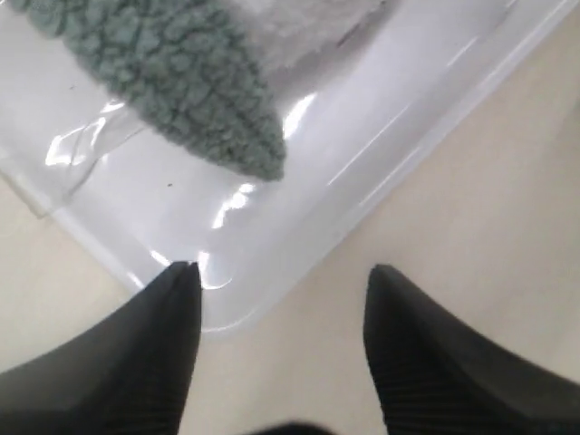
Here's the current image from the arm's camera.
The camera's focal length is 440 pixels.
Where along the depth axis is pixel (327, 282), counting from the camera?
The camera is 20.5 centimeters from pixel (327, 282).
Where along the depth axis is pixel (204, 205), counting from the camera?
The camera is 20.6 centimeters from pixel (204, 205).
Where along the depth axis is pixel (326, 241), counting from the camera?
The camera is 20.3 centimeters from pixel (326, 241).
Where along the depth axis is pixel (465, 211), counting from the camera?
The camera is 20.1 centimeters from pixel (465, 211).
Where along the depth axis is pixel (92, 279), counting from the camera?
The camera is 21.1 centimeters from pixel (92, 279).
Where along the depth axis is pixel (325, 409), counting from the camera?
The camera is 20.7 centimeters from pixel (325, 409).
